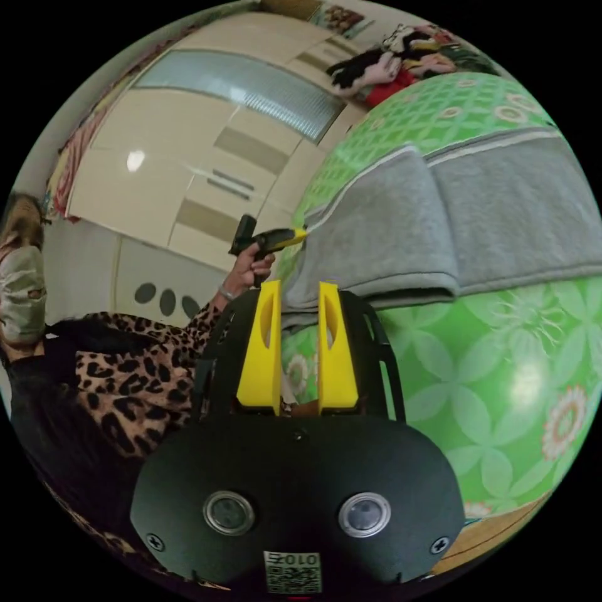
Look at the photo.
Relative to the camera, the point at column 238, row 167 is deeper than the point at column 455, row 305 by 663 millimetres.
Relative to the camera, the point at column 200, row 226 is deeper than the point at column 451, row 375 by 781 millimetres.
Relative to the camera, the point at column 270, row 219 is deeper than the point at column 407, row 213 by 838 millimetres.
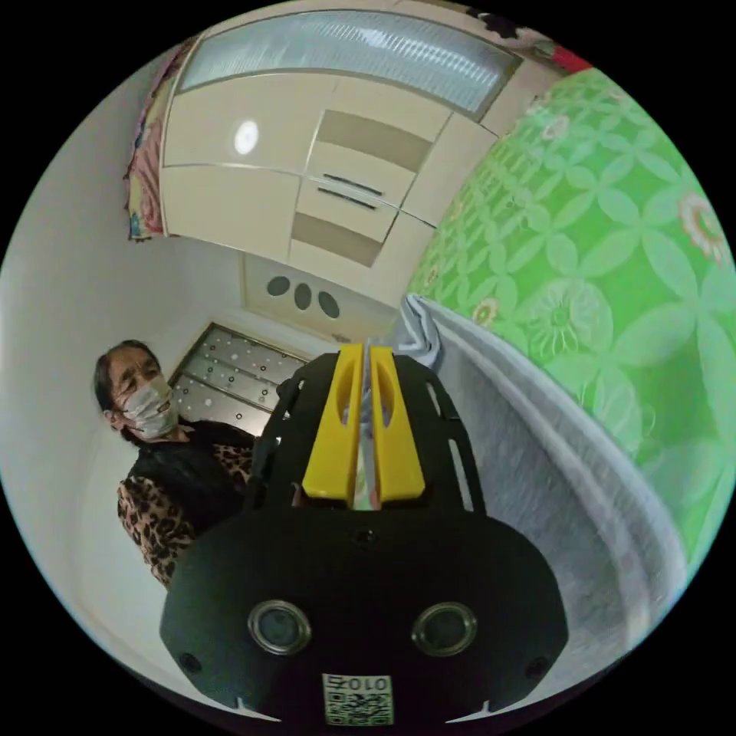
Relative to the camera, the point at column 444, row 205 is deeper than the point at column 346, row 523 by 686 millimetres.
